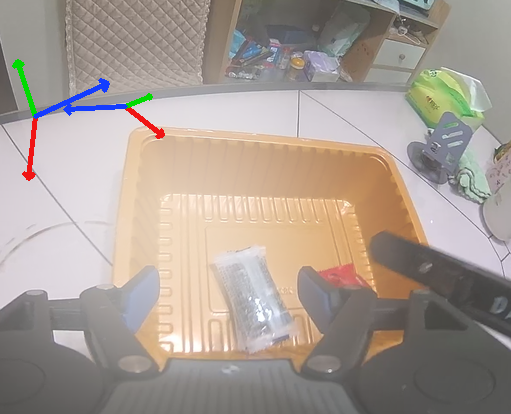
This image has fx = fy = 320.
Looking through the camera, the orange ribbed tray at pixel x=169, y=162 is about 29.2cm away.
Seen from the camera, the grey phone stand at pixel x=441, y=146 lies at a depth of 41.7cm.
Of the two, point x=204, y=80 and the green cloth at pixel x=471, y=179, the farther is point x=204, y=80.
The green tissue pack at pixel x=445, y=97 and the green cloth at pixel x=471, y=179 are 16.6cm apart.
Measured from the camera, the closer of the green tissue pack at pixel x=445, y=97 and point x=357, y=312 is point x=357, y=312.
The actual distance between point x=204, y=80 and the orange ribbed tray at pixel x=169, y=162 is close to 81.6cm.
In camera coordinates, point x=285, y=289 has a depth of 29.1cm.
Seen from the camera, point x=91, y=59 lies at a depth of 80.8cm.
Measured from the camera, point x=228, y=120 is 40.5cm away.
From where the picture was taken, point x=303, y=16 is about 119.3cm away.
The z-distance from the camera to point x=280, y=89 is 47.5cm.
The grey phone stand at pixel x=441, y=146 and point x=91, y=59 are 93.5cm apart.
